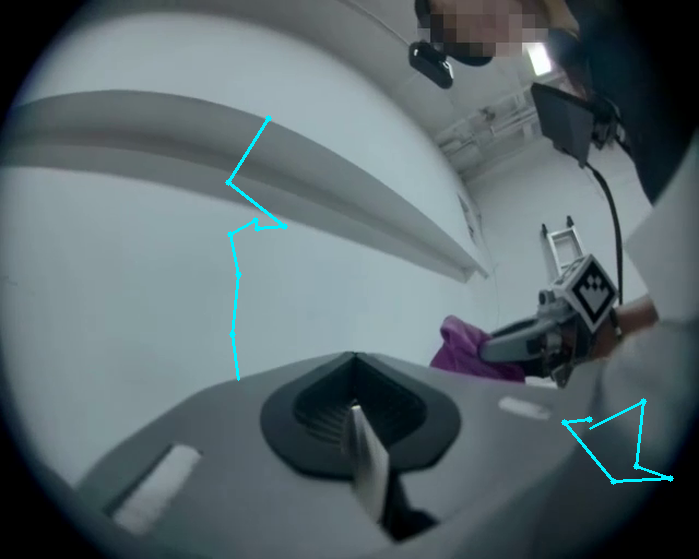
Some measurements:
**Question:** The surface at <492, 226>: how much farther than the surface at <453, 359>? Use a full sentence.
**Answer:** Relative to the camera, the surface at <492, 226> is deeper than the surface at <453, 359> by 123.1 cm.

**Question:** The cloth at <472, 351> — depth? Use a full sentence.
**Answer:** As far as I can tell, the cloth at <472, 351> is 16.8 cm from the camera.

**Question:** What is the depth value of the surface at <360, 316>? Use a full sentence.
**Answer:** Relative to the camera, the surface at <360, 316> sits at a depth of 47.2 cm.

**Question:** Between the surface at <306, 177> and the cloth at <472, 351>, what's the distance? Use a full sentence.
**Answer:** In the real scene, the surface at <306, 177> and the cloth at <472, 351> are separated by 48.8 cm, point to point.

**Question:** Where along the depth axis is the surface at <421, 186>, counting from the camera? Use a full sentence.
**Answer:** Seen from the camera, the surface at <421, 186> lies at a depth of 59.6 cm.

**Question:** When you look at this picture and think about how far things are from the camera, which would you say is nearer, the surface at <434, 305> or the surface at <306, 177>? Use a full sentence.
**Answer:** Looking at the surface at <434, 305> and the surface at <306, 177>, the camera sits closer to the surface at <306, 177>.

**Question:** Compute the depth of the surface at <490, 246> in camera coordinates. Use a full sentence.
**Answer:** From the viewpoint of this photo, the surface at <490, 246> is 140.5 cm away.

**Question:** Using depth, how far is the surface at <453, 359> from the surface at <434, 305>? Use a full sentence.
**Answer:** The vector from the surface at <453, 359> to the surface at <434, 305> has a length of 62.1 cm.

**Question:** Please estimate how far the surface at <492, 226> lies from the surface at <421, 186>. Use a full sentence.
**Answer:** distance from the surface at <492, 226> to the surface at <421, 186> is roughly 148.2 cm

